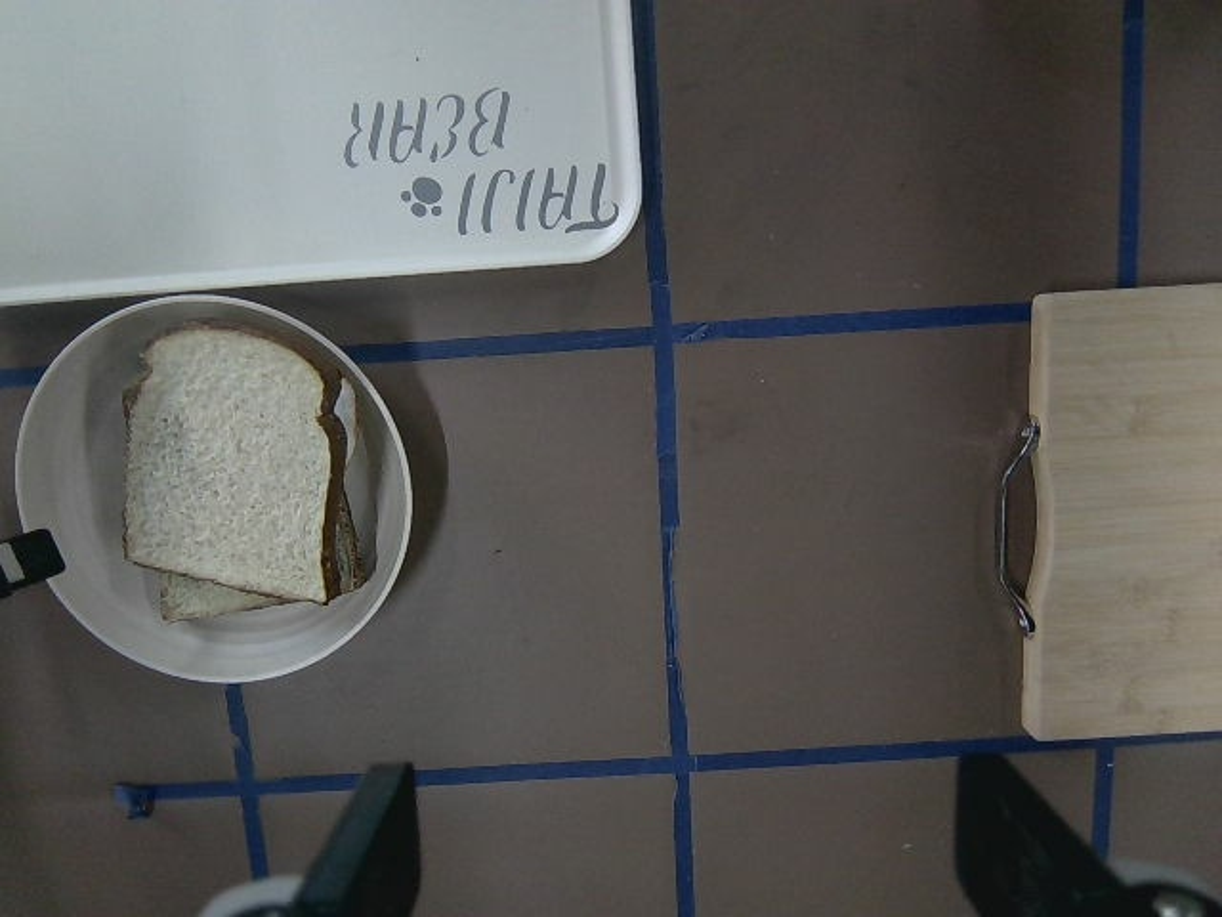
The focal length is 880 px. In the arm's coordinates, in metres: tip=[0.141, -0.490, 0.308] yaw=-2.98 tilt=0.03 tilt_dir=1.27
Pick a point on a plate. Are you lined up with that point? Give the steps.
Plate: at (69, 440)
Going straight down, the gripper lands at: (646, 499)
Error right in the image ≈ -0.298 m
Error up in the image ≈ 0.038 m
Image right, in the arm's axes = (cos(yaw), sin(yaw)) = (cos(-2.98), sin(-2.98)) = (-0.987, -0.161)
Image up, in the arm's axes = (-sin(yaw), cos(yaw)) = (0.161, -0.987)
Move = error right · image right + error up · image up = -0.298 · (-0.987, -0.161) + 0.038 · (0.161, -0.987) = (0.300, 0.010) m
Target = tip + move = (0.141, -0.490) + (0.300, 0.010) = (0.441, -0.480) m
Distance to move = √(0.300² + 0.010²) = 0.300 m
Lined up (within 0.02 m)? 0.300 ≥ 0.02, so no
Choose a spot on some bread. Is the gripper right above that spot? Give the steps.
Bread: at (235, 434)
Going straight down, the gripper lands at: (646, 499)
Error right in the image ≈ -0.196 m
Error up in the image ≈ 0.042 m
Image right, in the arm's axes = (cos(yaw), sin(yaw)) = (cos(-2.98), sin(-2.98)) = (-0.987, -0.161)
Image up, in the arm's axes = (-sin(yaw), cos(yaw)) = (0.161, -0.987)
Move = error right · image right + error up · image up = -0.196 · (-0.987, -0.161) + 0.042 · (0.161, -0.987) = (0.200, -0.010) m
Target = tip + move = (0.141, -0.490) + (0.200, -0.010) = (0.341, -0.500) m
Distance to move = √(0.200² + (-0.010)²) = 0.200 m
Lined up (within 0.02 m)? 0.200 ≥ 0.02, so no
